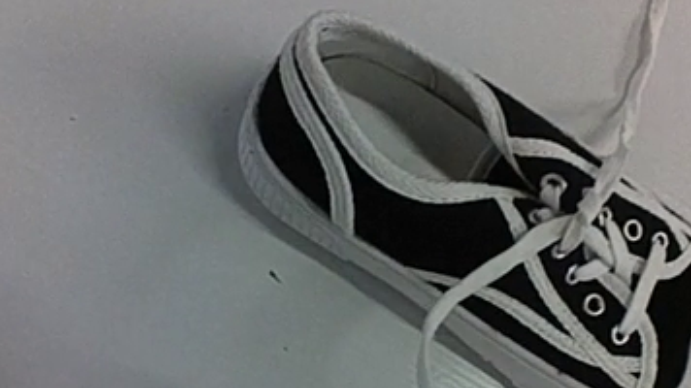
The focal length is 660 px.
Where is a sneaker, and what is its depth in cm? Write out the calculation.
Position in the image: (540, 233)
Opposite edges: (448, 316), (575, 139)
Size in the image = √((575 − 448)² + (316 − 139)²) = 218 px
Real size ≈ 7.9 cm
Depth = focal length × real size / size in the image = 660 × 7.9 / 218 = 23.9 cm
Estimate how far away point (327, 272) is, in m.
0.274
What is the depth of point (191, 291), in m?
0.266
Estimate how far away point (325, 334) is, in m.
0.270
